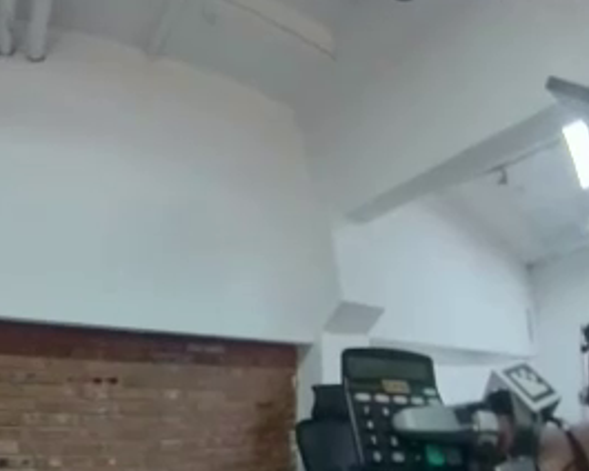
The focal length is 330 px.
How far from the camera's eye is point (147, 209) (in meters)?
1.432

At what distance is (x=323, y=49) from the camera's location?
222.3 cm

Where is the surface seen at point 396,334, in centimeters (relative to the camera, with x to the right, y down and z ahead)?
(73.8, 65.2, 240.2)

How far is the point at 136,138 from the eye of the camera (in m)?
1.550

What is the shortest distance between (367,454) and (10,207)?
1397 mm

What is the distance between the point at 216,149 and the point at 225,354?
110.3cm

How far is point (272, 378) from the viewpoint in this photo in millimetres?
1723

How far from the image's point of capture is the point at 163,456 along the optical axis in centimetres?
116.0

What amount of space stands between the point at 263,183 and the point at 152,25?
109.8 cm

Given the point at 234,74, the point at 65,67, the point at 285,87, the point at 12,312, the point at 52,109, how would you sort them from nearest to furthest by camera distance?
the point at 12,312 < the point at 52,109 < the point at 65,67 < the point at 234,74 < the point at 285,87

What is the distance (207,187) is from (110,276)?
2.360ft

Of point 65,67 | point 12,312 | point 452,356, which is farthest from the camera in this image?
point 452,356

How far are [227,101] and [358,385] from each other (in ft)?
6.835

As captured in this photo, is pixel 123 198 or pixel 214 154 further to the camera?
pixel 214 154

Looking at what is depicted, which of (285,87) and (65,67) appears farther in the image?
(285,87)

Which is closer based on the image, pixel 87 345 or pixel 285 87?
pixel 87 345

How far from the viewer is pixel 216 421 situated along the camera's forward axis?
1.406 meters

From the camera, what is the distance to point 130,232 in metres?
1.328

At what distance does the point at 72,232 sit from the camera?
115.2 centimetres

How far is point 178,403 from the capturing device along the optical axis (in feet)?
4.301

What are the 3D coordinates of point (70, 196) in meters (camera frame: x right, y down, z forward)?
(-0.888, -0.211, 1.204)

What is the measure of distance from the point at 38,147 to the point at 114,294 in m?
0.742

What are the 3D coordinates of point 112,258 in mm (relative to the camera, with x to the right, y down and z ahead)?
(-716, 66, 1225)
